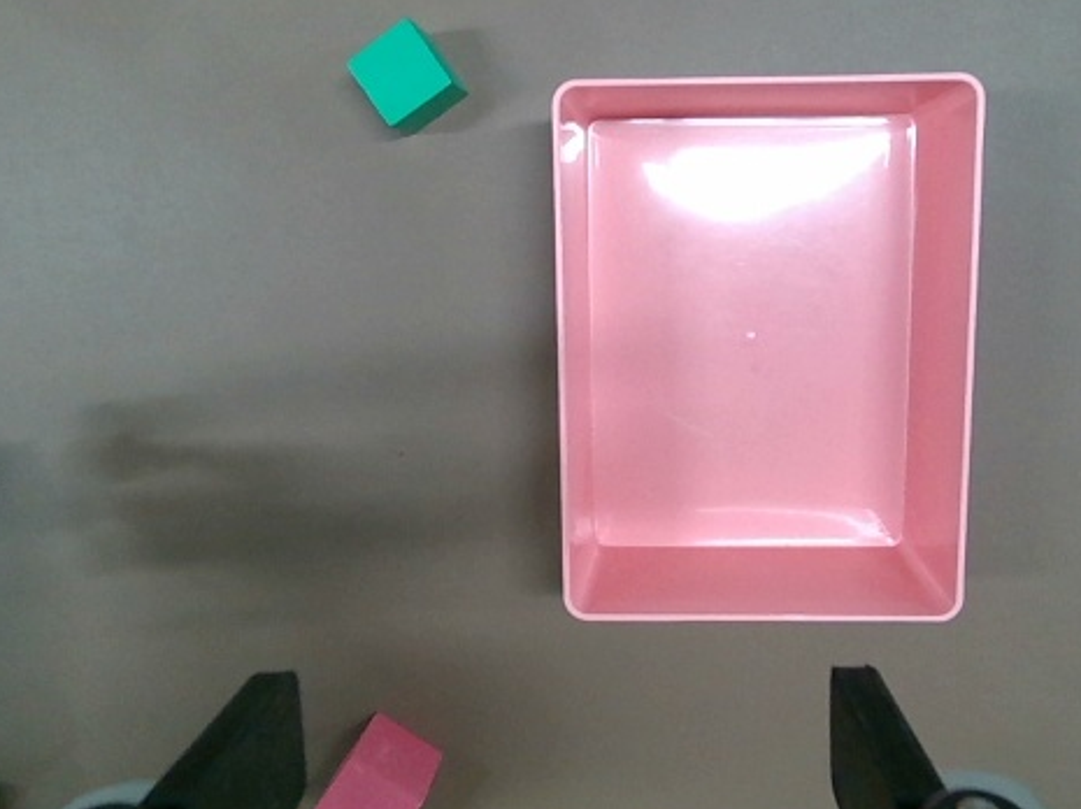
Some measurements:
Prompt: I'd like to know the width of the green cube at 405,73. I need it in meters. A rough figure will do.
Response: 0.05 m.

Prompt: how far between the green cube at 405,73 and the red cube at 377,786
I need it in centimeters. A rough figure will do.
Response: 49 cm.

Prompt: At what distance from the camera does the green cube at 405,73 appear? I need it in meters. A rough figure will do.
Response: 0.56 m.

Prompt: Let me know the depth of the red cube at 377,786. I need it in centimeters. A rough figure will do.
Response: 63 cm.

